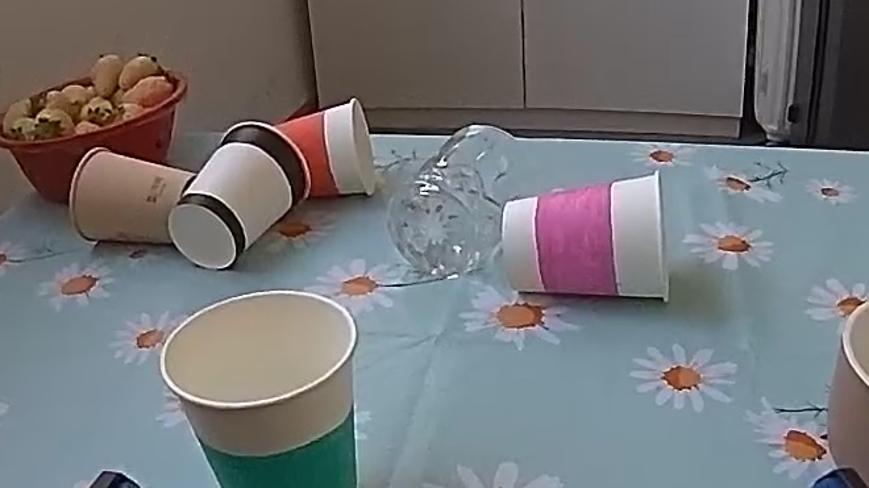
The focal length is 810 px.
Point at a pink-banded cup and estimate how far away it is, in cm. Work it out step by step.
Position in the image: (587, 238)
Opposite edges: (499, 249), (664, 235)
Apparent size = √((664 − 499)² + (249 − 235)²) = 166 px
True size ≈ 9.4 cm
Distance = focal length × true size ÷ apparent size = 810 × 9.4 ÷ 166 = 45.9 cm
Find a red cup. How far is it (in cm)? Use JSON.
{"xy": [335, 149], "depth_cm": 58.0}
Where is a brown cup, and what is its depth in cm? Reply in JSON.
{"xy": [124, 196], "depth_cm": 53.7}
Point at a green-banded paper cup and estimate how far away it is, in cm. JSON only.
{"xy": [270, 420], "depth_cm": 27.4}
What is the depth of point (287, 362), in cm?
31.9
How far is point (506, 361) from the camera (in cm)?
43.0
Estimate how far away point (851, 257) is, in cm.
50.0
